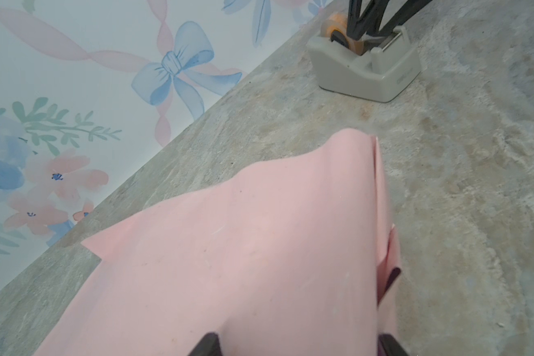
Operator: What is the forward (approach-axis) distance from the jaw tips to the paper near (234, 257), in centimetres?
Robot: 2.9
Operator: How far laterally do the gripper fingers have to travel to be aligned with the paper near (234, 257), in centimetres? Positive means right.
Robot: -2.9
